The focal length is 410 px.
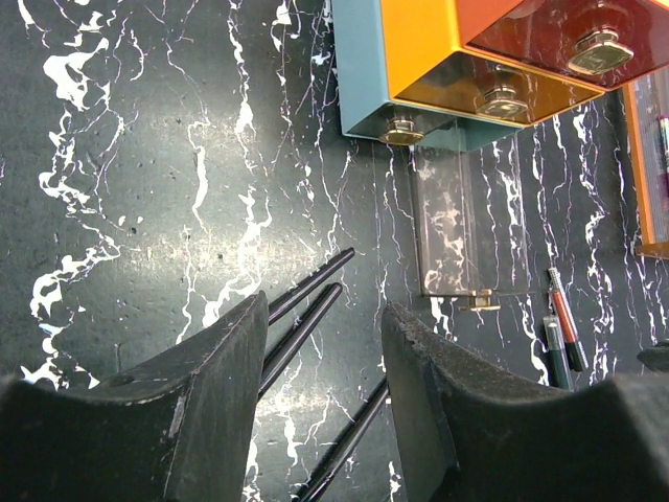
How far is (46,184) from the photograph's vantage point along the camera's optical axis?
266 millimetres

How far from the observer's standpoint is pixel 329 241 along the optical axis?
360mm

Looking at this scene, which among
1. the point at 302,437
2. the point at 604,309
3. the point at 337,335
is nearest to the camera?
the point at 302,437

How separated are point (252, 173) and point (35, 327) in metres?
0.184

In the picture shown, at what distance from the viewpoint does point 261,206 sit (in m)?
0.334

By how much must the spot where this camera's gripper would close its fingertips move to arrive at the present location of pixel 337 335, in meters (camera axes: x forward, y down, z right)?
(0.203, 0.051, 0.011)

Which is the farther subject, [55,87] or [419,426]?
[55,87]

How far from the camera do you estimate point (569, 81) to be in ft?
0.970

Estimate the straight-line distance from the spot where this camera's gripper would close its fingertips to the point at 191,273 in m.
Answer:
0.182

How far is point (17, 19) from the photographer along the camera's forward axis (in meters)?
0.270

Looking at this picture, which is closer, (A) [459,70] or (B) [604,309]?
(A) [459,70]

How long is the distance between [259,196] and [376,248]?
0.391ft

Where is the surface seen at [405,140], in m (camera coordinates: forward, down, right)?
(0.368, -0.101, 0.070)

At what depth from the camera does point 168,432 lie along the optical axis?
62 mm

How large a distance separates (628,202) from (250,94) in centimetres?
57.6

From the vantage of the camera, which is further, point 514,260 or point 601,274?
point 601,274

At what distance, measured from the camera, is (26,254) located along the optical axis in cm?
25.7

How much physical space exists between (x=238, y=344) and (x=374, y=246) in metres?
0.285

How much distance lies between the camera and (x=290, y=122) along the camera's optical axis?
1.166ft

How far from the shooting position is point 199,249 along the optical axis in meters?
0.307

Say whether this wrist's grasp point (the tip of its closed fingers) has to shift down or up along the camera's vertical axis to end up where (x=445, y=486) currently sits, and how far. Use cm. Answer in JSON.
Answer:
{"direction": "down", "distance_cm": 2.2}

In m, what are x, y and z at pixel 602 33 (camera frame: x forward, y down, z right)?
(0.241, -0.131, 0.164)

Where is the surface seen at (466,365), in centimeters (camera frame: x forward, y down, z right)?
(8.4, 2.3, 2.9)

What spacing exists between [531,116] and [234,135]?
259 millimetres

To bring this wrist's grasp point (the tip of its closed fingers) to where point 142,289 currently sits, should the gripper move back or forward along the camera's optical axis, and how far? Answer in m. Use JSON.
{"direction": "forward", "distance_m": 0.137}

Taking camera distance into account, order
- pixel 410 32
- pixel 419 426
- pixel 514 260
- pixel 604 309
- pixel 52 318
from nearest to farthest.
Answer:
pixel 419 426
pixel 52 318
pixel 410 32
pixel 514 260
pixel 604 309

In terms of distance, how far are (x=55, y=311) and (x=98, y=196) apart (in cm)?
8.1
